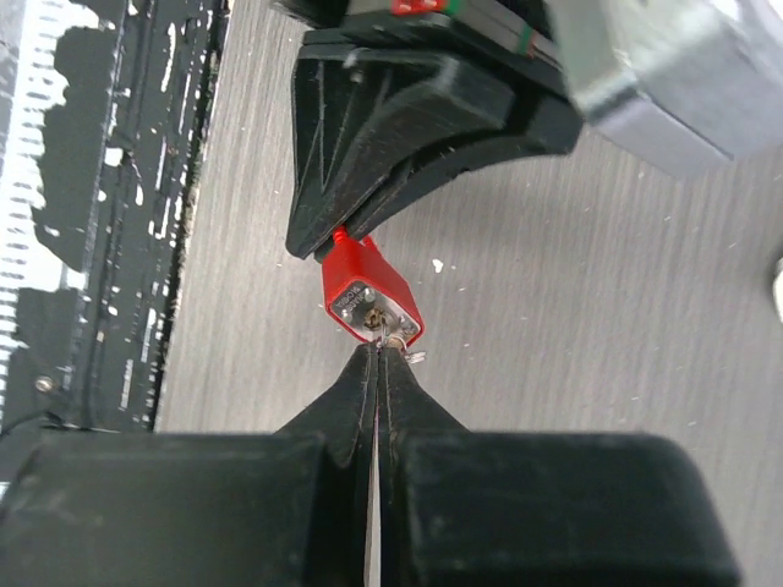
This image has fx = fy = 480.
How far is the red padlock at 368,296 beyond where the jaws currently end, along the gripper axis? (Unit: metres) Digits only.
0.019

